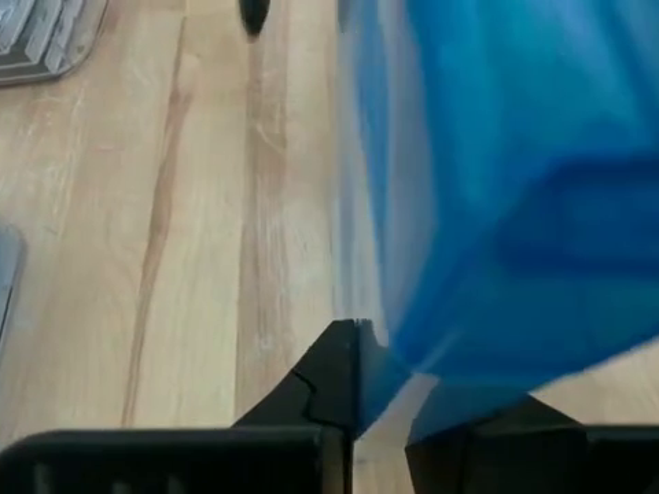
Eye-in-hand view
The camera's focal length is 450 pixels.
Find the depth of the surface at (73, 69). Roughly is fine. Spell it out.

twenty-nine centimetres

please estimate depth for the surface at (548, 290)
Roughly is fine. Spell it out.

four centimetres

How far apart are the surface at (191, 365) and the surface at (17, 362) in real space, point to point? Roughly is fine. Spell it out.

eight centimetres

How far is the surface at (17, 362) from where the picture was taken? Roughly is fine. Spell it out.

twenty centimetres

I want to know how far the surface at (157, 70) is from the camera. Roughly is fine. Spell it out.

twenty-eight centimetres

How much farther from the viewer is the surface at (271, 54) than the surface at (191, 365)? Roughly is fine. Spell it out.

nine centimetres

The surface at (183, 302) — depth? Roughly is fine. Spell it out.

twenty centimetres

